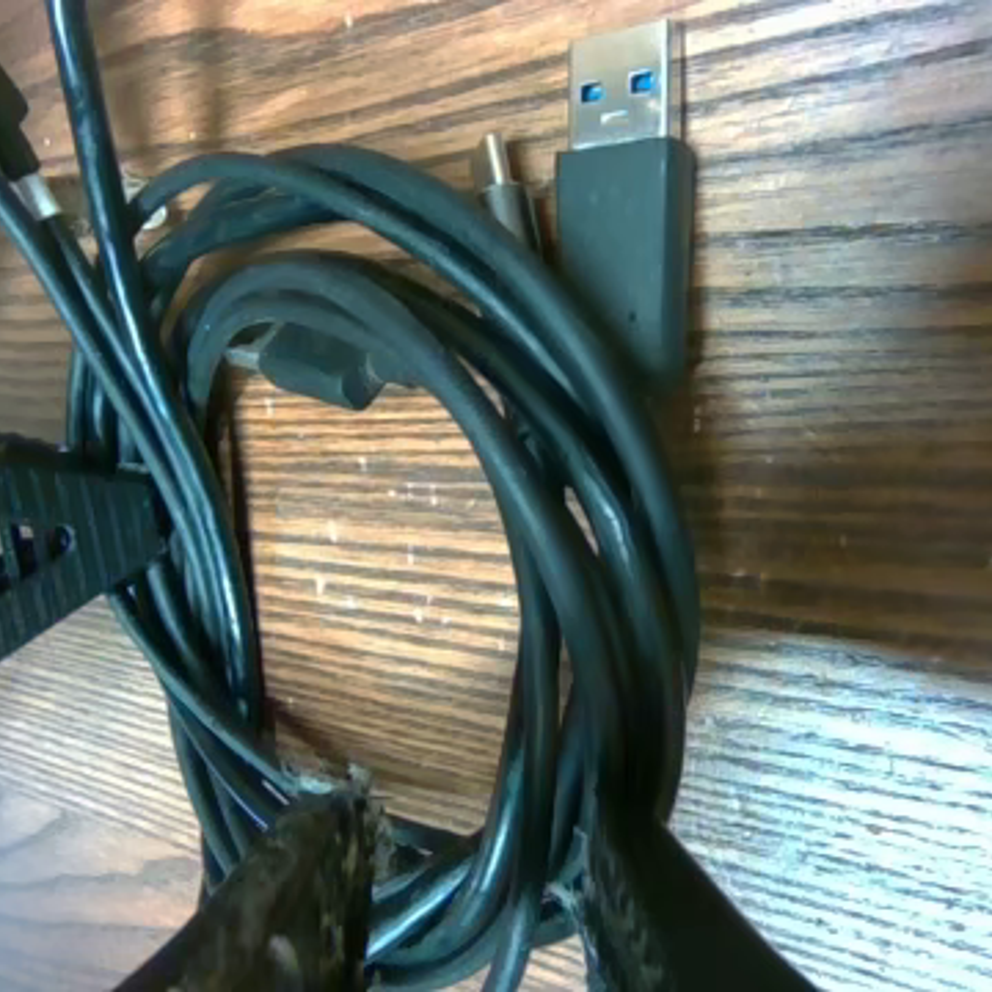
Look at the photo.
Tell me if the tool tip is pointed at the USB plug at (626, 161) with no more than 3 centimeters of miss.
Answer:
No
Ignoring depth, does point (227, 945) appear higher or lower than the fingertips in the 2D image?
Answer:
Lower
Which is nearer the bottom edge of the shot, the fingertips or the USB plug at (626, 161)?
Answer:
The fingertips
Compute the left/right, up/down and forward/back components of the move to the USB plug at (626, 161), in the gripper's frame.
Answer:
1.5 centimeters to the right, then 6.3 centimeters up, then 3.5 centimeters forward
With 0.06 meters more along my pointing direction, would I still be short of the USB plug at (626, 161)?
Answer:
No
